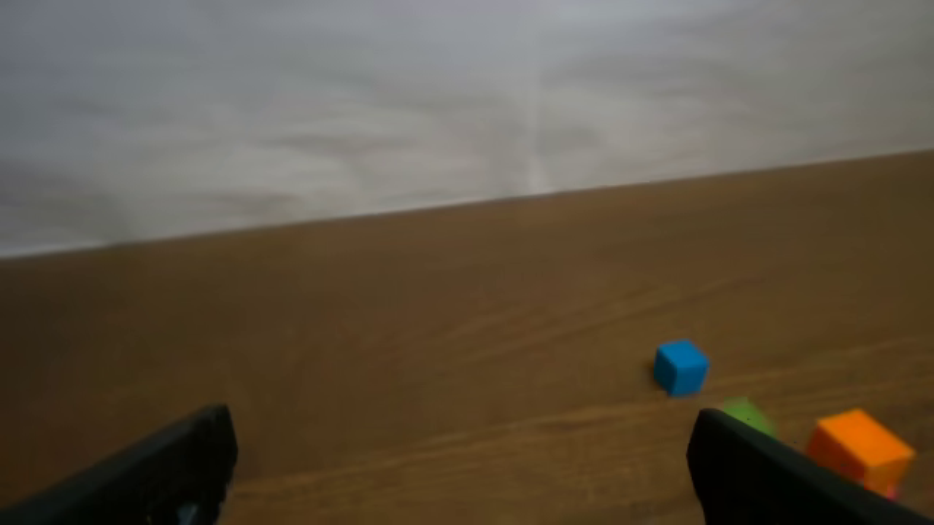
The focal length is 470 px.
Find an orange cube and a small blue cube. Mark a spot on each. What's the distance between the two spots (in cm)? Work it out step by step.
Orange cube: at (854, 446), depth: about 21.9 cm
Small blue cube: at (682, 365), depth: about 33.3 cm
Offset across the image: about 3.0 cm
Depth offset = 33.3 - 21.9 = 11.4 cm
Straight-line distance = sqrt(offset across the image^2 + depth offset^2) = sqrt(3.0^2 + 11.4^2) = 11.8 cm
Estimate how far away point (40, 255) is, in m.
0.559
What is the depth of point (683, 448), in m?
0.303
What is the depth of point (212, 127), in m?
0.540
